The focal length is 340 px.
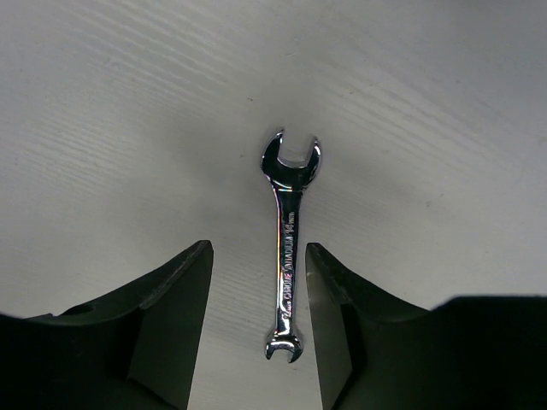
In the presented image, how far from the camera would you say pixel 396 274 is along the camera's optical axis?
7.71 inches

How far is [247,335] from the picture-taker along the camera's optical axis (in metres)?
0.209

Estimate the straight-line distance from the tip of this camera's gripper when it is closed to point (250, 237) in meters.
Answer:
0.029

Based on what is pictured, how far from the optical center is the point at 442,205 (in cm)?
17.8

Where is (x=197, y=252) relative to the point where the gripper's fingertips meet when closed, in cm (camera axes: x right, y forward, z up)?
(-2.2, -2.3, 0.1)

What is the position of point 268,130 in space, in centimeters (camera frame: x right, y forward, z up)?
(-0.1, 15.4, 3.7)

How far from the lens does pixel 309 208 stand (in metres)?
0.173

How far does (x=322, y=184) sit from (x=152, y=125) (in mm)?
85

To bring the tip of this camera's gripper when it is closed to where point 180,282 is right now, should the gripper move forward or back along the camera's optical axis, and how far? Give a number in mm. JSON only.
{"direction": "back", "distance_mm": 48}

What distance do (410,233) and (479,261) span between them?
0.051 m

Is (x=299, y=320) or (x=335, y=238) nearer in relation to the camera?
(x=335, y=238)

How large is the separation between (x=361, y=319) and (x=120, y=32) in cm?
13.9

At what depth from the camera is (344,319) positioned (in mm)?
75

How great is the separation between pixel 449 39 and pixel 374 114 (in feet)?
0.140

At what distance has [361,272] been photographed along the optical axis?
7.62 inches

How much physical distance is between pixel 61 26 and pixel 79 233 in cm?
9.5

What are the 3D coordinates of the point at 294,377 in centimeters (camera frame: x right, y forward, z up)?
(1.7, 22.9, -11.5)

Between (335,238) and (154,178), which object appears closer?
(154,178)

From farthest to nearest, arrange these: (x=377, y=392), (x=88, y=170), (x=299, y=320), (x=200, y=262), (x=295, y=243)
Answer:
1. (x=299, y=320)
2. (x=295, y=243)
3. (x=88, y=170)
4. (x=200, y=262)
5. (x=377, y=392)

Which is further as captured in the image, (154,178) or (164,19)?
(154,178)

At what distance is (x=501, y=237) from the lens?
0.619 ft

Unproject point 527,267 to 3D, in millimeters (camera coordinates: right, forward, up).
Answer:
(156, 200, -35)

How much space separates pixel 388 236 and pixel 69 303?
0.606 feet

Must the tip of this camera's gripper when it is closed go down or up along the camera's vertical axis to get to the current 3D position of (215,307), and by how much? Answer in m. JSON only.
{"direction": "down", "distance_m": 0.041}

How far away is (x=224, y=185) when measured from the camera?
16.4cm

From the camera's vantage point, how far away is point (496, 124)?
160mm

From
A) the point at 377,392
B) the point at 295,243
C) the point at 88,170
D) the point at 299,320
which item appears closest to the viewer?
the point at 377,392
